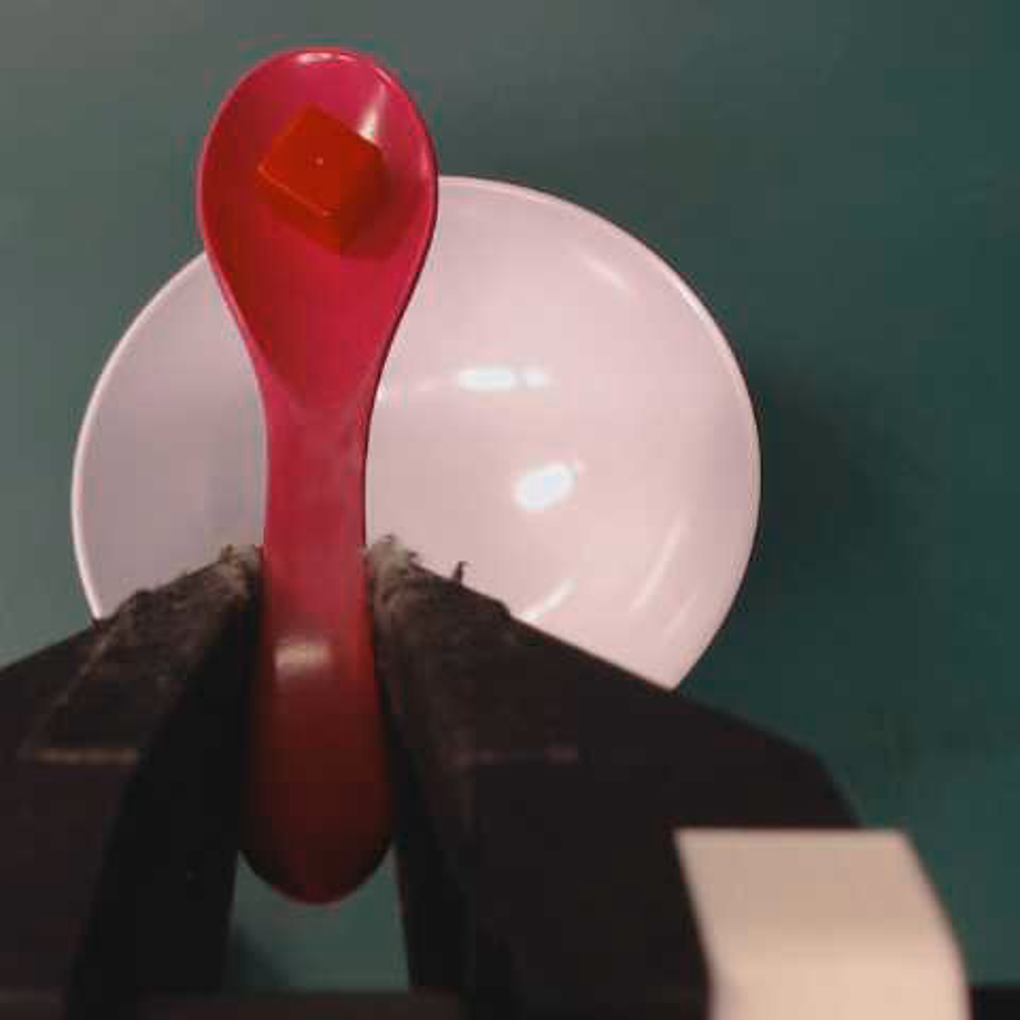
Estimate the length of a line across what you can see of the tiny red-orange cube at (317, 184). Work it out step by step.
Physical size ≈ 1.3 cm
Edges: (293, 221), (352, 133)
Size in pixels = √((352 - 293)² + (221 - 133)²) = 106 px
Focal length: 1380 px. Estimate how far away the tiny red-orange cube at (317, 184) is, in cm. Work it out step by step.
Distance = focal length · physical size / size in pixels = 1380 · 1.3 / 106 = 16.9 cm
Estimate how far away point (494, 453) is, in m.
0.37
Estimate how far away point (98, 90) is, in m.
0.46
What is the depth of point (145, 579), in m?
0.33
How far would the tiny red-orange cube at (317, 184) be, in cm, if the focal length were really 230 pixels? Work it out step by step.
Distance = focal length · physical size / size in pixels = 230 · 1.3 / 106 = 2.8 cm
